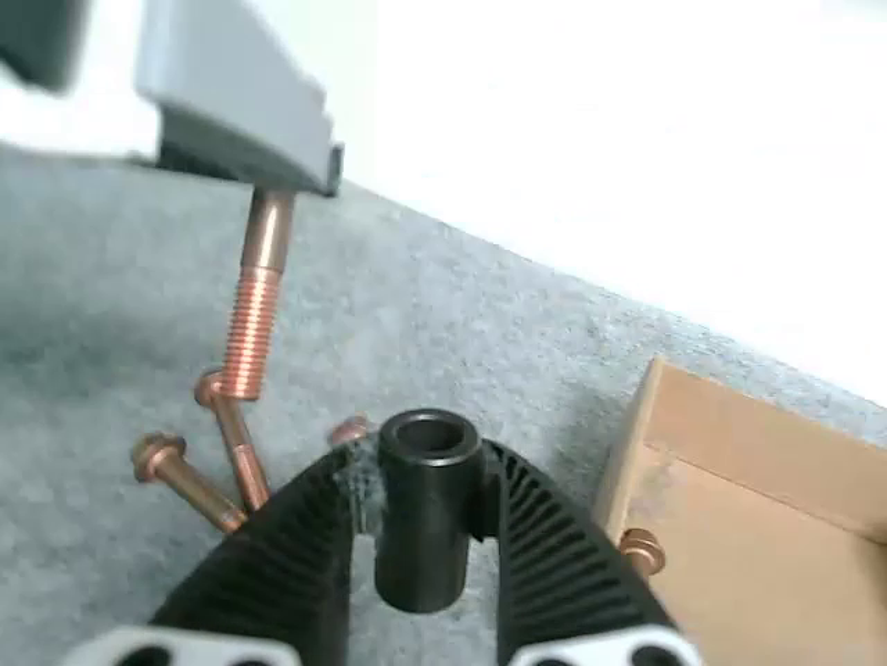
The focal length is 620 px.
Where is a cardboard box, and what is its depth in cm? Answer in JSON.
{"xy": [762, 502], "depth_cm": 32.0}
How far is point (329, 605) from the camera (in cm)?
8.6
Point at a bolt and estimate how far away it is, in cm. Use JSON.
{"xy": [158, 451], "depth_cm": 24.0}
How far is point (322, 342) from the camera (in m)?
0.345
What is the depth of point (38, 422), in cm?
25.2
